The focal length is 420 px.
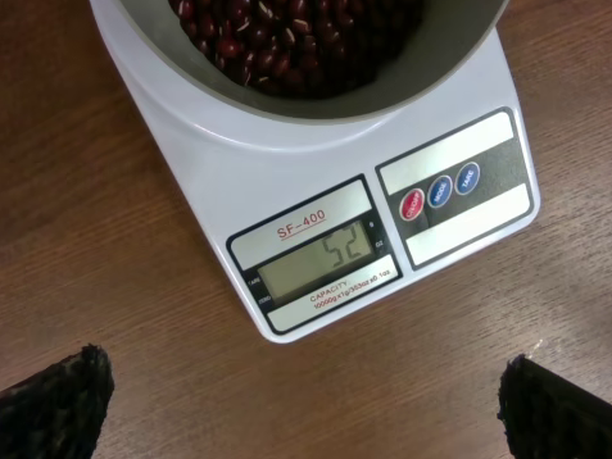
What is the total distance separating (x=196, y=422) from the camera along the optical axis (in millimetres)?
221

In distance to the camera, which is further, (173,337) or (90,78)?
(173,337)

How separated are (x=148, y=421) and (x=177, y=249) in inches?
3.70

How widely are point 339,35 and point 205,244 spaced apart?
11.3 cm

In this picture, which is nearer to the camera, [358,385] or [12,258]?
[12,258]

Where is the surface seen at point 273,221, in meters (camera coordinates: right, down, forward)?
(-0.014, -0.004, 0.184)

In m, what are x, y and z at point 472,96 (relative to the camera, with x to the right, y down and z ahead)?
(0.074, -0.059, 0.183)

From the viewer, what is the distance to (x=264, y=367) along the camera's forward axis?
0.220m

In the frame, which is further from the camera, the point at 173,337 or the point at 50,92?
the point at 173,337

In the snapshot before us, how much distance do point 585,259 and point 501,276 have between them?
0.052 metres

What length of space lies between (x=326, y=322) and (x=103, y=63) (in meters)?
0.156

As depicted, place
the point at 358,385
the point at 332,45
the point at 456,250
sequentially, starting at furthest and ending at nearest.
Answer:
the point at 358,385 → the point at 456,250 → the point at 332,45

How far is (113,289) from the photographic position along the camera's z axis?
0.204 meters

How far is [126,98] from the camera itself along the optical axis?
0.189 m

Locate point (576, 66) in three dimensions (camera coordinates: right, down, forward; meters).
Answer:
(0.139, -0.084, 0.209)

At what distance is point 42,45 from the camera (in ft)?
0.597

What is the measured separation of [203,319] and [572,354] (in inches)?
8.42

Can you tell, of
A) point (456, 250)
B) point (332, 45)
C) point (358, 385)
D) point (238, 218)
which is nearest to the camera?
point (332, 45)

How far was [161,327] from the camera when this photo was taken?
21.0 centimetres

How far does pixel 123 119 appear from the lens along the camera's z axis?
0.626ft

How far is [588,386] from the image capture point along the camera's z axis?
9.72 inches

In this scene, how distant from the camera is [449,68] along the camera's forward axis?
0.386 ft

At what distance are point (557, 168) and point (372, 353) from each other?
0.460ft
